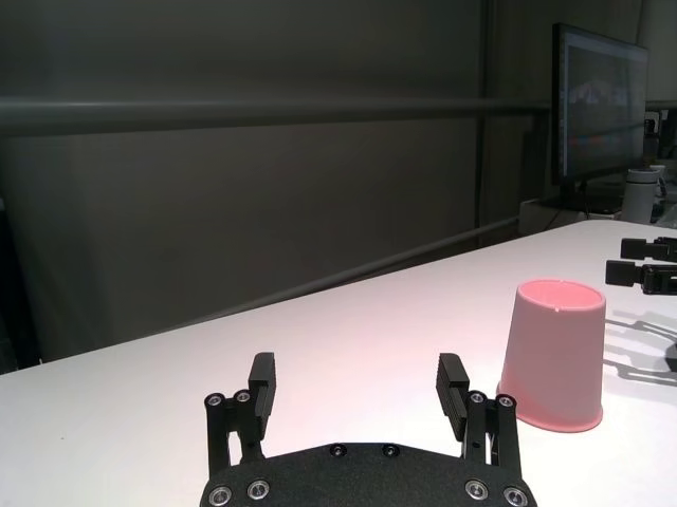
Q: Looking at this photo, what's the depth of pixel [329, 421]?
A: 29 centimeters
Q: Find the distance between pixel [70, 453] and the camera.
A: 26 centimeters
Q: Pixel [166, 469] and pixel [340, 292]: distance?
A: 30 centimeters
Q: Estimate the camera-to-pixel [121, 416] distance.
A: 30 centimeters
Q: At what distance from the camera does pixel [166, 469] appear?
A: 25 centimeters
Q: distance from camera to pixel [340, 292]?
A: 51 centimeters
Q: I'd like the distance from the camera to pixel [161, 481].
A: 24 centimeters
